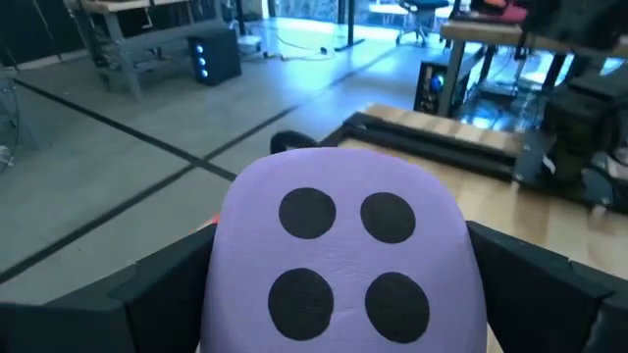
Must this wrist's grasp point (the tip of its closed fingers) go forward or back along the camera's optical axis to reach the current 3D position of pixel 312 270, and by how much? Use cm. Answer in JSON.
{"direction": "back", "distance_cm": 2.4}

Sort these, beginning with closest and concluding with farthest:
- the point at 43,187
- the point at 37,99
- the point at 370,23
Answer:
the point at 43,187 < the point at 37,99 < the point at 370,23

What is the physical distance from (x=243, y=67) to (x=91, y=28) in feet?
5.134

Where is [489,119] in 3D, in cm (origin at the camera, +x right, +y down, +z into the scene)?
(118.4, -41.3, 216.2)

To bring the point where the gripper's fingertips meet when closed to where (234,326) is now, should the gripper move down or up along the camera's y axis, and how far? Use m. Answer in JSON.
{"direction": "down", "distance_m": 0.017}

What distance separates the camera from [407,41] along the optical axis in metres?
4.702

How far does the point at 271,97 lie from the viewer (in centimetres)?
312.6

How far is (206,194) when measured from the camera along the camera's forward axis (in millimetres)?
1901

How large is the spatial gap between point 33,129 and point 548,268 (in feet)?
11.181

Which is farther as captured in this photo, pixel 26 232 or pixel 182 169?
pixel 182 169

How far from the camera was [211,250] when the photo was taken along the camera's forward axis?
91 mm

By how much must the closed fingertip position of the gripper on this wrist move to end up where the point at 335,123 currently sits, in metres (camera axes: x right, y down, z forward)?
(0.148, -0.488, 2.535)

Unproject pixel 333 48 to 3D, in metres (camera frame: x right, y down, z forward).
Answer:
(0.236, -1.813, 4.389)

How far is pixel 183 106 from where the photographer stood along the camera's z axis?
3015 mm

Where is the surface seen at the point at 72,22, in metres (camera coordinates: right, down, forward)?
(-3.151, -2.035, 4.062)

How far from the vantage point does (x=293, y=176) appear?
0.325 feet

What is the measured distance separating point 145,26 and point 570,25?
359.7 cm

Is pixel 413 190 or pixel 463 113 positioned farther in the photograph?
pixel 463 113

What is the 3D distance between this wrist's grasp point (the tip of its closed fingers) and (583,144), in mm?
488

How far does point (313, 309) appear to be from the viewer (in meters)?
0.080

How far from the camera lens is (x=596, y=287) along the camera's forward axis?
0.206 ft

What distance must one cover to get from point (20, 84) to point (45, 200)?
273.9cm

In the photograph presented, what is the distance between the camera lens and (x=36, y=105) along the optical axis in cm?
311.1

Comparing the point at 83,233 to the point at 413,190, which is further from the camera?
the point at 83,233

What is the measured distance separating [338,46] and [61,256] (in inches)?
156.56

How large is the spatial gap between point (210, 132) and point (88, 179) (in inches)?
35.01

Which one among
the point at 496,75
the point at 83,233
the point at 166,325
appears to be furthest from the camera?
the point at 496,75
